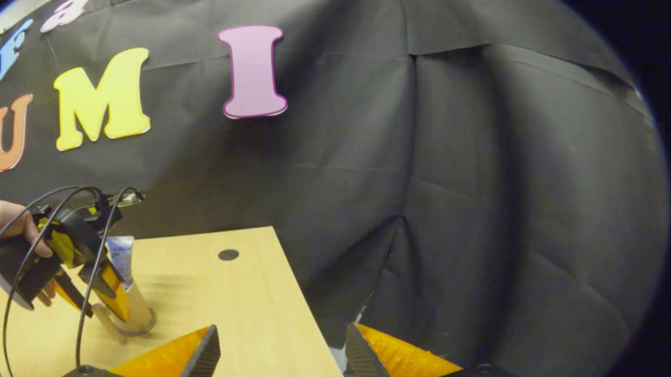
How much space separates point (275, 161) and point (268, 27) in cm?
44.3

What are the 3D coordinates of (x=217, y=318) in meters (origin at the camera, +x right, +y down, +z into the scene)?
(-0.202, 0.261, 0.366)

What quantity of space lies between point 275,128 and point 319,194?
0.249 m

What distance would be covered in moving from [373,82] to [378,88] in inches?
0.91

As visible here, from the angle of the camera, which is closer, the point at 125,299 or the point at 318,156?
the point at 125,299

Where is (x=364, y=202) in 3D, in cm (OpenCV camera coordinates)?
(9.0, 4.6, 78.9)

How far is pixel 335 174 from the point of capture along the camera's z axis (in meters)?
0.747

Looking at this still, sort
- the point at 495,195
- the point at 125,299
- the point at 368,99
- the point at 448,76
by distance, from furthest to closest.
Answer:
the point at 368,99 > the point at 448,76 > the point at 495,195 > the point at 125,299

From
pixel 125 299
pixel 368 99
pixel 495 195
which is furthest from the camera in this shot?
pixel 368 99

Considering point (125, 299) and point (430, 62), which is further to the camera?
point (430, 62)

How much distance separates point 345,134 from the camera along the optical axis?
2.365ft

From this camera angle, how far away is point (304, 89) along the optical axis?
647 mm

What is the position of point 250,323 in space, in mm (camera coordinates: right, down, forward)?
(-139, 265, 369)

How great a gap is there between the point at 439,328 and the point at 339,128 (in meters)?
0.709

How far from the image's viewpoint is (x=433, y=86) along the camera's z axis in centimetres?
62.9

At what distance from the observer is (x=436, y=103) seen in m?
0.631

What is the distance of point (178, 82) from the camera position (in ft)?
1.787

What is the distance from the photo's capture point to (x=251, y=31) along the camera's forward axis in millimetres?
549

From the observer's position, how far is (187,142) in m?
0.594

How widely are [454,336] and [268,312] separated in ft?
1.714

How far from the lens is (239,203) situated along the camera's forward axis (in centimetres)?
69.5

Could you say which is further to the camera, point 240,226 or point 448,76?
point 240,226

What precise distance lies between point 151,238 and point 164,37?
70.0cm
